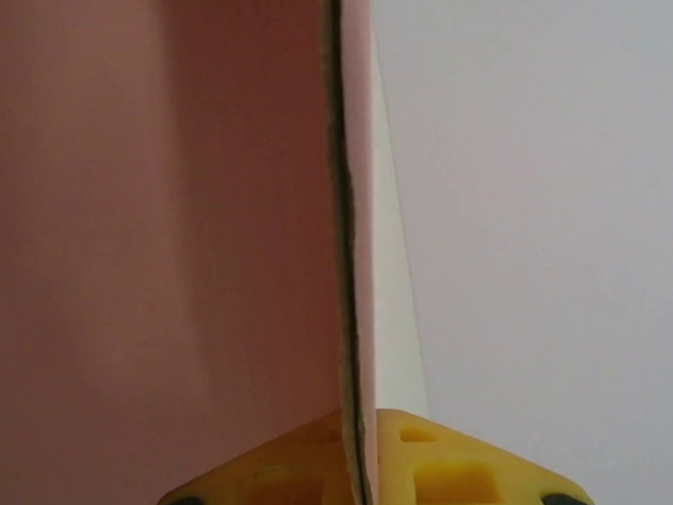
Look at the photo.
The distance between the lens and the point at (613, 437) is 51cm.
How much farther the point at (449, 174) is than the point at (520, 464) from the camera: 43cm.
Seen from the camera, the point at (618, 144) lies at a depth of 44cm.
